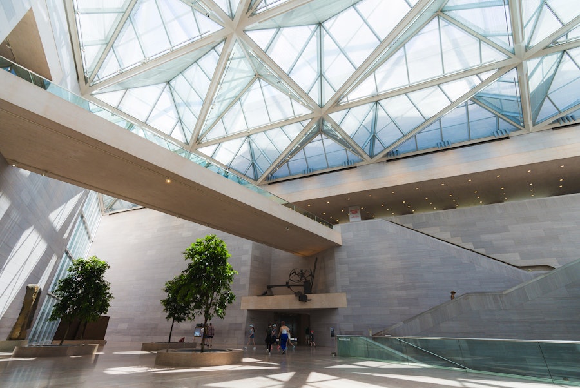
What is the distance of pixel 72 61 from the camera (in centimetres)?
1504

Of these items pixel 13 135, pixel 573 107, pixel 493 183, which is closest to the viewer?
pixel 13 135

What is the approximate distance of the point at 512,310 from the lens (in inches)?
588

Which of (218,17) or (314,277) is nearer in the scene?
(218,17)

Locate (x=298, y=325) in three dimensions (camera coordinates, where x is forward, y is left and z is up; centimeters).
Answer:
(3219, -90, -1456)

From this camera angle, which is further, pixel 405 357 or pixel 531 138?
pixel 531 138

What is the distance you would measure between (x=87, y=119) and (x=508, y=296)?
21432mm

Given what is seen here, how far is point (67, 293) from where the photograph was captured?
15320 mm

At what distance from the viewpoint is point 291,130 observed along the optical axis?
2614 centimetres

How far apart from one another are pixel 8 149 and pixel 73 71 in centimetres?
615

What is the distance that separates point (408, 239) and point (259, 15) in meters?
18.4

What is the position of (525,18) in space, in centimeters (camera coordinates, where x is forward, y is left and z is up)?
(1603, -1306, 972)

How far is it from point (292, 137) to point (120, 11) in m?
15.7

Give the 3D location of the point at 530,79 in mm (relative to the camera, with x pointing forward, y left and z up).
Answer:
(19672, -16332, 7760)

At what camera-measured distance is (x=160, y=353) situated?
10.1 metres

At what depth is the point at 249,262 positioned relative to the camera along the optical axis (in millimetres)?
28109

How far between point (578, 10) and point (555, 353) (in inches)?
718

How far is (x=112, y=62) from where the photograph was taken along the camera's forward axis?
16562 millimetres

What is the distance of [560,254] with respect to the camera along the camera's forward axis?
68.6 ft

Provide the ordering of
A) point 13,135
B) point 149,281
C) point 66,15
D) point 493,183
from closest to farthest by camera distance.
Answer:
point 13,135, point 66,15, point 493,183, point 149,281

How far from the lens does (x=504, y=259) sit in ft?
72.6

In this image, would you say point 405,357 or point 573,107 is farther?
point 573,107

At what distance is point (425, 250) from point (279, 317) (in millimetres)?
15714
